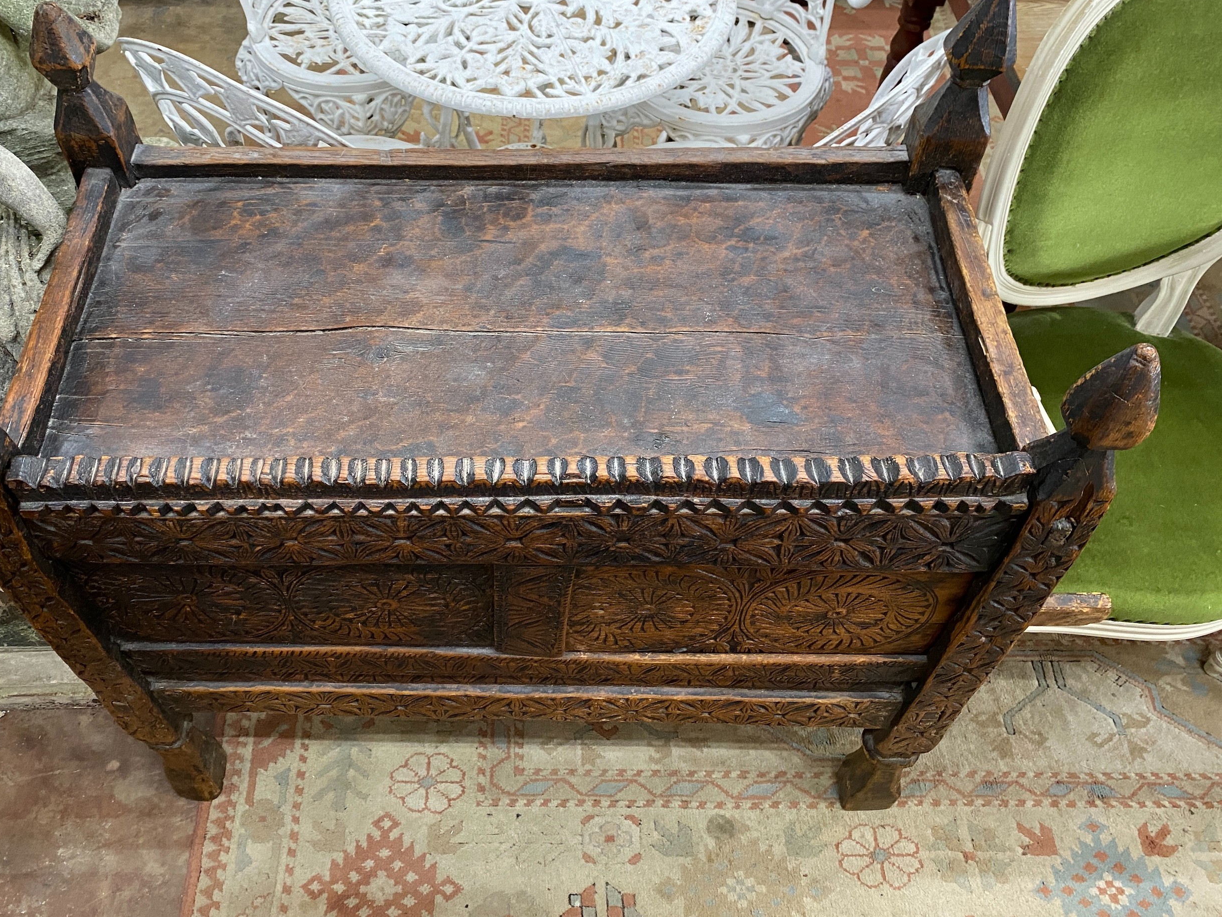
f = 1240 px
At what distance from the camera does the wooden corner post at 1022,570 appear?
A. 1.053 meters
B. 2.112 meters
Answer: A
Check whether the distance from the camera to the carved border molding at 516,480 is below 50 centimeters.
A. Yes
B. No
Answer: B
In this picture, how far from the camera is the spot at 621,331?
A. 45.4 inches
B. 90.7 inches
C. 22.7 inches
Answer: A
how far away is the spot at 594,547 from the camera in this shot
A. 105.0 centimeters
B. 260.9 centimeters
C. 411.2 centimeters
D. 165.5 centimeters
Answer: A
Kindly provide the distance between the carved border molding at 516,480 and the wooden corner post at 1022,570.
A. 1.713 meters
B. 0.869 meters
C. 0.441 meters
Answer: C
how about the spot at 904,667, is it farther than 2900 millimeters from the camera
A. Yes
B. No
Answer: B
